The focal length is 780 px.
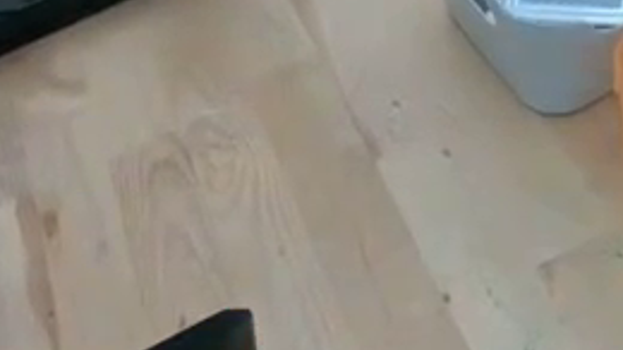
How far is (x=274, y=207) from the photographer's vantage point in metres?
0.428

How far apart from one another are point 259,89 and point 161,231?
103 mm

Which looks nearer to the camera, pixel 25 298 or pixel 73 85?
pixel 25 298

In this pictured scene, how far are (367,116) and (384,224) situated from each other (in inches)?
2.84

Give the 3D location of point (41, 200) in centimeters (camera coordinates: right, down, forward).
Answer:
(-15.4, 1.5, 47.7)

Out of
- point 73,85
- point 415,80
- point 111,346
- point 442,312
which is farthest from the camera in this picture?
point 73,85

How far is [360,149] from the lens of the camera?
431 mm

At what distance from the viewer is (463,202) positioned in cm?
39.5

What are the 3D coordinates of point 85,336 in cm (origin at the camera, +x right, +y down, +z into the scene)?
(-11.5, 8.4, 41.8)

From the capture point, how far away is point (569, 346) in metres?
0.339

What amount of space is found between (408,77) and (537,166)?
0.098m

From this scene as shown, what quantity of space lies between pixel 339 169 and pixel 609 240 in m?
0.150

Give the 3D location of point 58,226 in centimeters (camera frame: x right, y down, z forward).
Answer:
(-14.1, 3.0, 46.3)

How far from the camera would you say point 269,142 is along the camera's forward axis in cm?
45.2

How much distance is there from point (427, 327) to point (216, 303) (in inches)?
4.37

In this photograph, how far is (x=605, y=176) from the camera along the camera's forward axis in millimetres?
380

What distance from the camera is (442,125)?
0.425 m

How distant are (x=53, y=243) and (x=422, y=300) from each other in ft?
0.706

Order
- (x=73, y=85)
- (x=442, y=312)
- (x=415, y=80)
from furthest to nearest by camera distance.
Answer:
(x=73, y=85), (x=415, y=80), (x=442, y=312)

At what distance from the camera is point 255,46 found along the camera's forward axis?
0.498 m

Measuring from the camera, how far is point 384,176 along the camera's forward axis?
0.418m

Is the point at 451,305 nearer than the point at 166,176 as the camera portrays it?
Yes

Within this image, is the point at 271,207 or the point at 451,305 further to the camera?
the point at 271,207
